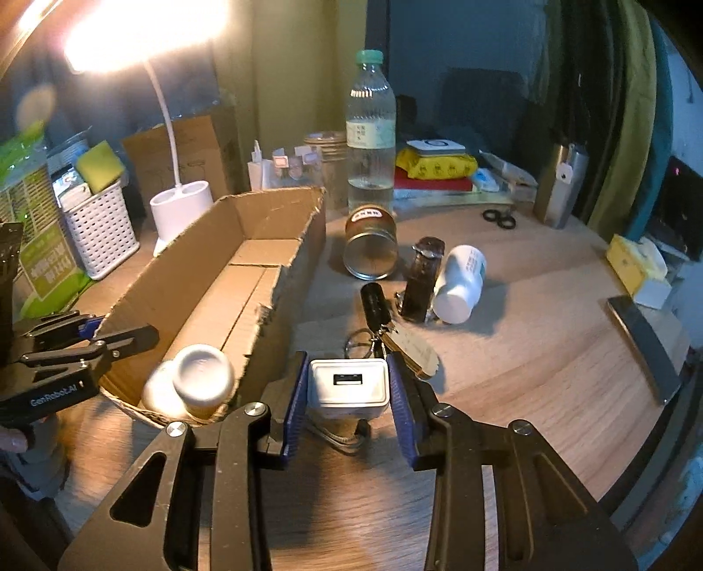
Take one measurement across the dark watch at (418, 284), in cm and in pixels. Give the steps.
Actual size ≈ 7.3 cm
Edges: (407, 320), (433, 237)
Size in pixels = √((433 − 407)² + (320 − 237)²) = 87 px
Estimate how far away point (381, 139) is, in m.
0.284
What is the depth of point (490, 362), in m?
0.194
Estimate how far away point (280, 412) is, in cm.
7.9
